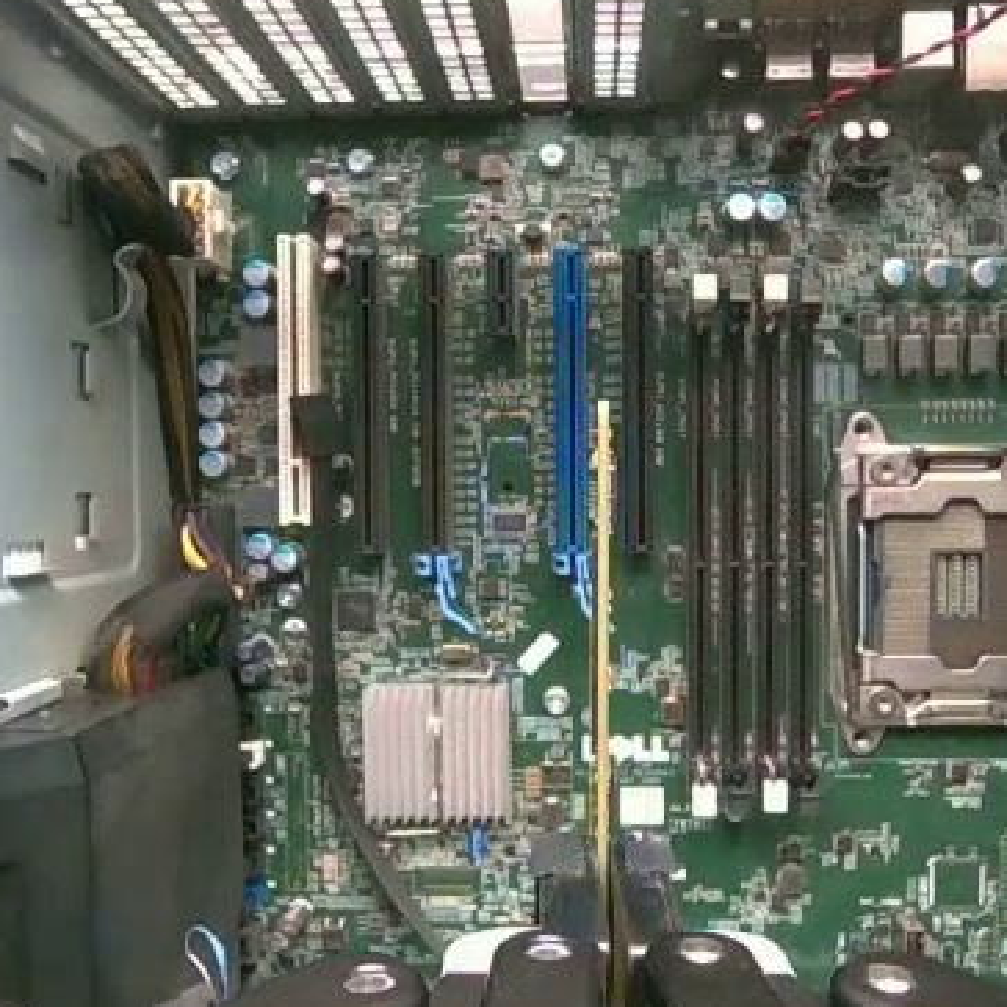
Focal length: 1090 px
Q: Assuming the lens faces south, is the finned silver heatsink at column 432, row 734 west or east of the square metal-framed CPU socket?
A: East
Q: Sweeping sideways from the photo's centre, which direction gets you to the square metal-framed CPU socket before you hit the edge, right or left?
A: Right
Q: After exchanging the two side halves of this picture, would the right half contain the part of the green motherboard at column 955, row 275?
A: No
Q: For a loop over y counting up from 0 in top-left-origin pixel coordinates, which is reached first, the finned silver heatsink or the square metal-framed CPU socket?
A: The square metal-framed CPU socket
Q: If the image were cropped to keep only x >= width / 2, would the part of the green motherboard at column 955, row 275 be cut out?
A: No
